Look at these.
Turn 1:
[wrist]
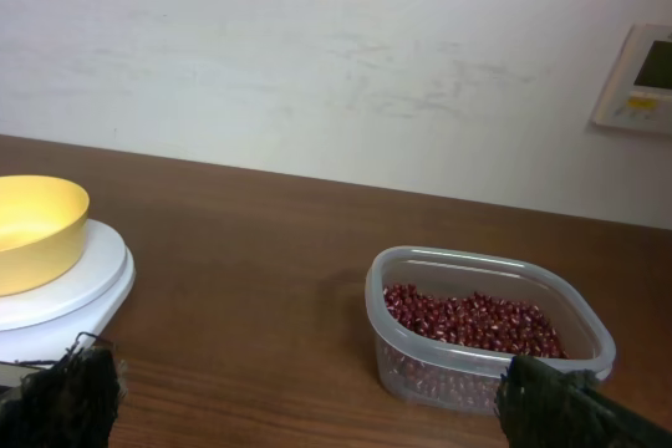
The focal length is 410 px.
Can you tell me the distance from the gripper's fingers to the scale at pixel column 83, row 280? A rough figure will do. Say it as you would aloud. Two hundred seventy-nine millimetres
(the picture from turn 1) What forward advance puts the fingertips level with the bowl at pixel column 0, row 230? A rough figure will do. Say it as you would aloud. Two hundred thirty-two millimetres
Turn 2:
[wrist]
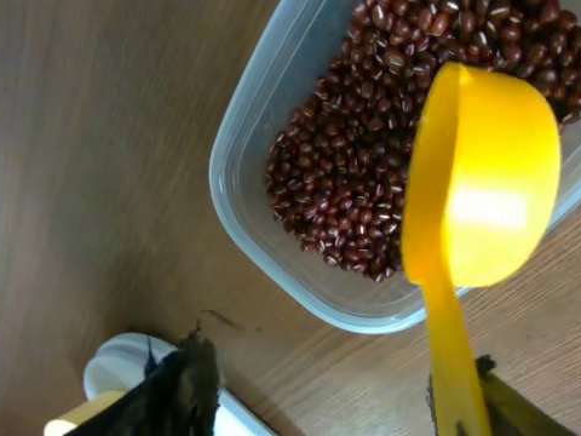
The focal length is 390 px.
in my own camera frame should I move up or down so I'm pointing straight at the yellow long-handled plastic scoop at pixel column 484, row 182 Up
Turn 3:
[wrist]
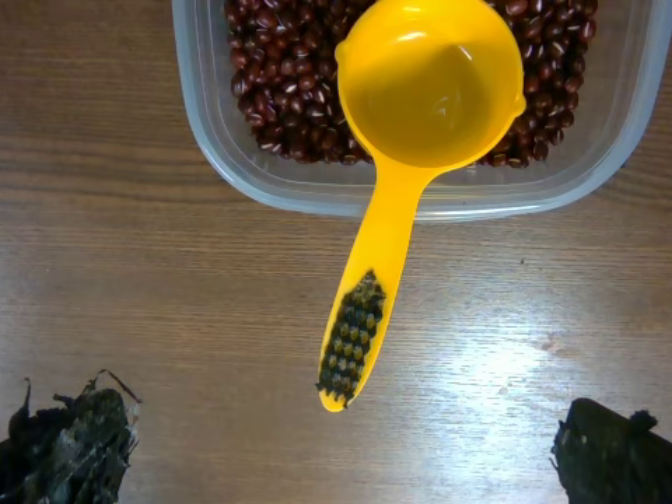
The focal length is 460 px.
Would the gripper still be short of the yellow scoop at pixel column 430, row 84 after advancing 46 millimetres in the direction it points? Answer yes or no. Yes
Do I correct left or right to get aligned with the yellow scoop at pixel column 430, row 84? Right
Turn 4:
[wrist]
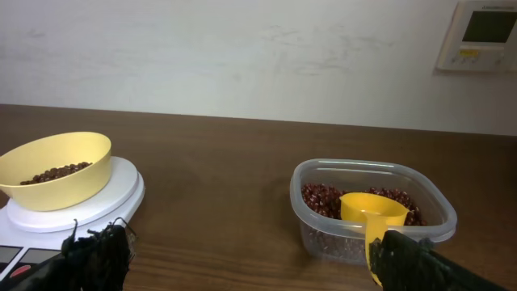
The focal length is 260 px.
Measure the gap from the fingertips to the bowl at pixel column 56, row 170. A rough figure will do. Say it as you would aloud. Three hundred sixty-six millimetres
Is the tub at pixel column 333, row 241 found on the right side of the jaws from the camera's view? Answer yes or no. Yes
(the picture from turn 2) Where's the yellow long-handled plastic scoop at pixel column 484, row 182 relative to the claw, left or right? Right
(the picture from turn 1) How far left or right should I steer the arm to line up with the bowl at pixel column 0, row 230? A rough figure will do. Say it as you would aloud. Left: two hundred sixty-seven millimetres
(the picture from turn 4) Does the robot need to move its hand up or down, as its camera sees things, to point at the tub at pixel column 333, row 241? Down
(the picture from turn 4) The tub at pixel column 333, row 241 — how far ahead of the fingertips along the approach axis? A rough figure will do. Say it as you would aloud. One hundred twenty-eight millimetres
